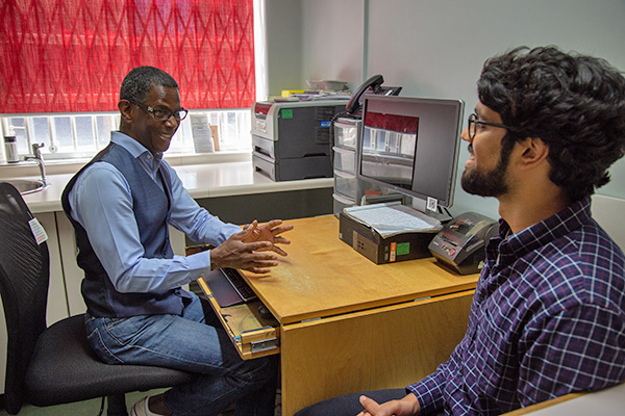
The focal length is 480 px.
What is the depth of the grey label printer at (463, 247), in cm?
155.5
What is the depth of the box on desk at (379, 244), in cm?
166.3
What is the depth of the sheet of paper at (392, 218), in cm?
174.9
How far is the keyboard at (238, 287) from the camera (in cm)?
168.1
